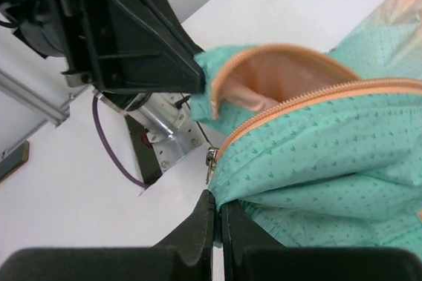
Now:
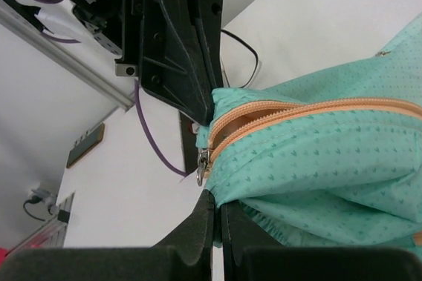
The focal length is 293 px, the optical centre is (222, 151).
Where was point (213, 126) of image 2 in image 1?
moved
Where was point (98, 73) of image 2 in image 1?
[20, 82]
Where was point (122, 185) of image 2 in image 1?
[63, 208]
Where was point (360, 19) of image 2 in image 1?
[308, 25]
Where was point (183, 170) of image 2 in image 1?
[142, 181]
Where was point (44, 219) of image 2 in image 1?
out of view
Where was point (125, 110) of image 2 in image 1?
[56, 124]
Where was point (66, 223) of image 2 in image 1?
out of view
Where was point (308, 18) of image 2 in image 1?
[256, 24]
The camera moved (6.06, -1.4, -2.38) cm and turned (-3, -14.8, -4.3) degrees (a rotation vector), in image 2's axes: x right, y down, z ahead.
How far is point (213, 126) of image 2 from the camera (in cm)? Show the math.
Same point in image 1: it moved, so can't triangulate
Depth by eye ≈ 15.5 cm
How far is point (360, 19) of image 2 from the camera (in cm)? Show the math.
Same point in image 1: (308, 25)
Lens distortion: small
Corrected for the turn = (308, 25) rotated by (3, 14.8, 4.3) degrees = (415, 0)
Parallax in x = 415 − 360 = 55 px
Pixels from centre = 415 − 222 = 193 px
Depth = (focal length × move right − pixels from centre × move ahead) / parallax = (293 × 6.06 − 193 × (-2.38)) / 55 = (1775.58 − (-459.34)) / 55 = 2234.92 / 55 = 40.6 cm
